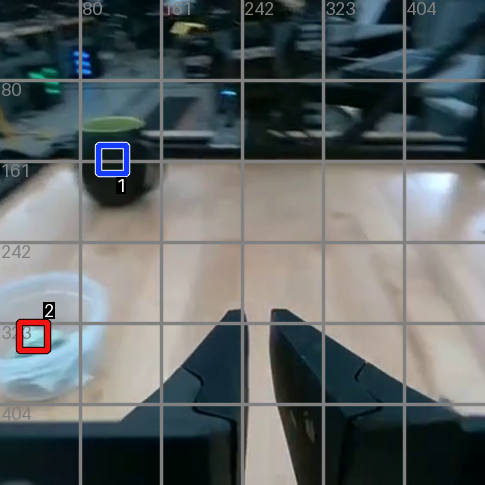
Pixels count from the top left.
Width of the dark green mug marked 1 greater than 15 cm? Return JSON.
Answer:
{"value": false}
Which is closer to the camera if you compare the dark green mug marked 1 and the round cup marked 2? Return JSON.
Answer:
{"value": "round cup"}
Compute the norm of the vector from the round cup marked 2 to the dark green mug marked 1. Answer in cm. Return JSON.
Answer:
{"value_cm": 26.8}
